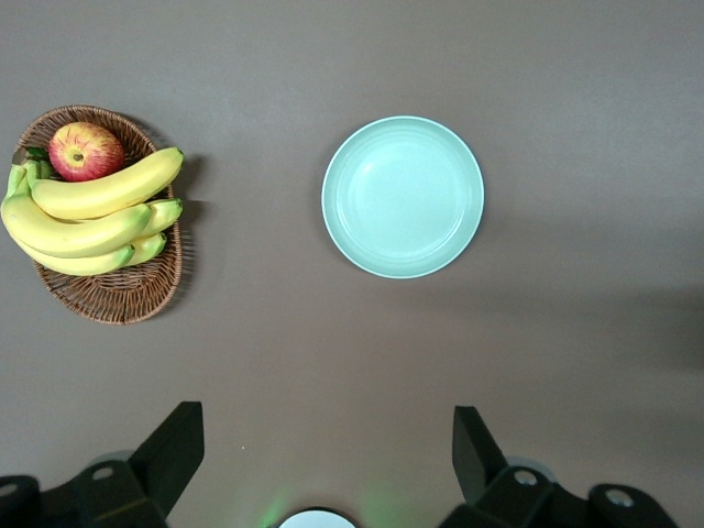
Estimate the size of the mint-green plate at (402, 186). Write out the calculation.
Physical size ≈ 20.1 cm
Edges: (403, 116), (403, 277)
Apparent size = 277 - 116 = 161 px
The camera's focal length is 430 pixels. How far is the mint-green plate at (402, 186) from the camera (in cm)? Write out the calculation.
Depth = focal length * physical size / apparent size = 430 * 20.1 / 161 = 53.7 cm
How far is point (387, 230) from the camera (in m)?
0.557
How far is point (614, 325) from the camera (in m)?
0.585
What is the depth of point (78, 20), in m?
0.515
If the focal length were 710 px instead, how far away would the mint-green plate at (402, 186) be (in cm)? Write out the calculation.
Depth = focal length * physical size / apparent size = 710 * 20.1 / 161 = 88.6 cm
